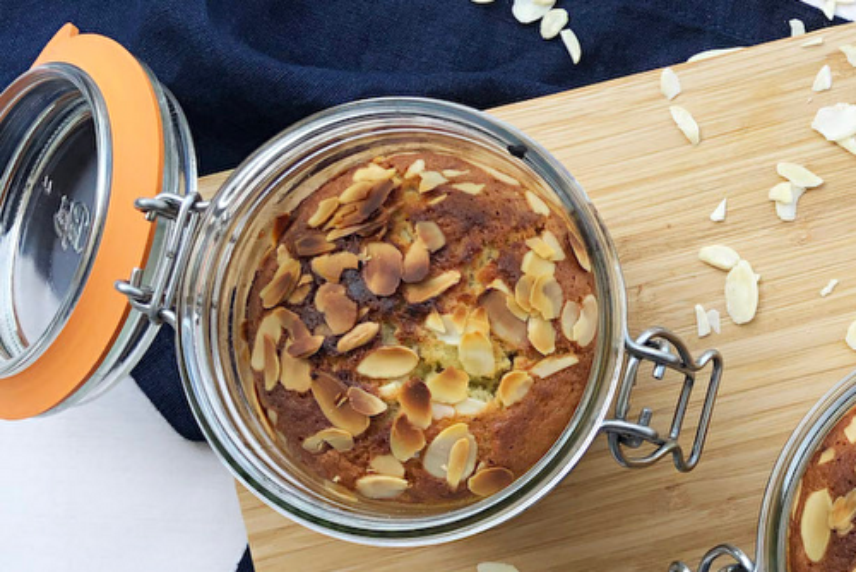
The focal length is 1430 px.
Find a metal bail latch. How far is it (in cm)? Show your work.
Position in the image: (642, 429)
Edge pixels: (642, 466), (678, 338)
Size in the image = sqrt((678 - 642)^2 + (466 - 338)^2) = 133 px
Real size ≈ 3.1 cm
Distance = focal length * real size / size in the image = 1430 * 3.1 / 133 = 33.3 cm
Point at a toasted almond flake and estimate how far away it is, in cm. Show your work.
Position in the image: (815, 524)
Edge pixels: (812, 560), (819, 490)
Size in the image = sqrt((819 - 812)^2 + (560 - 490)^2) = 70 px
Real size ≈ 1.6 cm
Distance = focal length * real size / size in the image = 1430 * 1.6 / 70 = 32.7 cm
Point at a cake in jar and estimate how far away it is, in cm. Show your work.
Position in the image: (422, 329)
Edge pixels: (298, 459), (545, 202)
Size in the image = sqrt((545 - 298)^2 + (459 - 202)^2) = 356 px
Real size ≈ 8.6 cm
Distance = focal length * real size / size in the image = 1430 * 8.6 / 356 = 34.5 cm
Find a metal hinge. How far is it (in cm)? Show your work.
Position in the image: (168, 259)
Edge pixels: (149, 319), (180, 196)
Size in the image = sqrt((180 - 149)^2 + (319 - 196)^2) = 127 px
Real size ≈ 3.2 cm
Distance = focal length * real size / size in the image = 1430 * 3.2 / 127 = 36.0 cm
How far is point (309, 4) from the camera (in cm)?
44.5
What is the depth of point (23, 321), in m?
0.414
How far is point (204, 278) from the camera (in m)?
0.355
